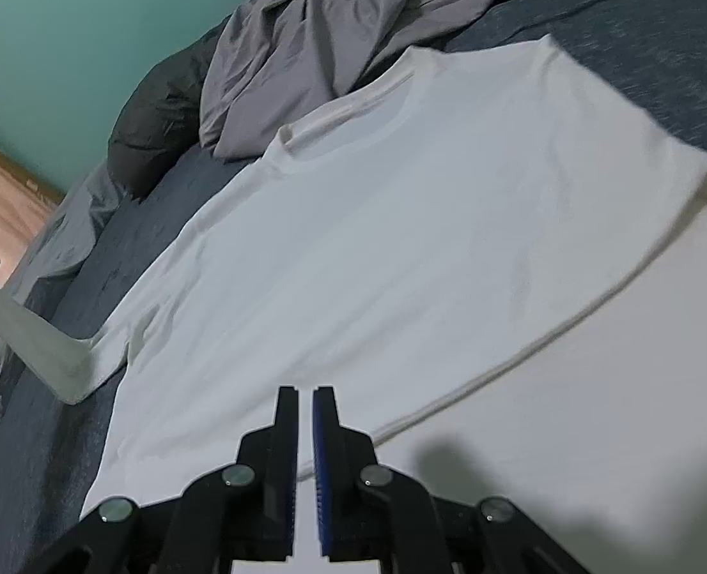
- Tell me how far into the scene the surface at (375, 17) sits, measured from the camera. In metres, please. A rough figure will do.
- about 0.41 metres
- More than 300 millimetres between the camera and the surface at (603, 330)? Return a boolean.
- false
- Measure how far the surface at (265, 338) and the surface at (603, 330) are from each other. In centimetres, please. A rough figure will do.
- about 20 centimetres
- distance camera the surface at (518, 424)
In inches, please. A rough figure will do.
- about 5 inches
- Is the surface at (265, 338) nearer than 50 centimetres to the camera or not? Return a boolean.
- true
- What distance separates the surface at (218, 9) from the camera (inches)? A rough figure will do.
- about 34 inches
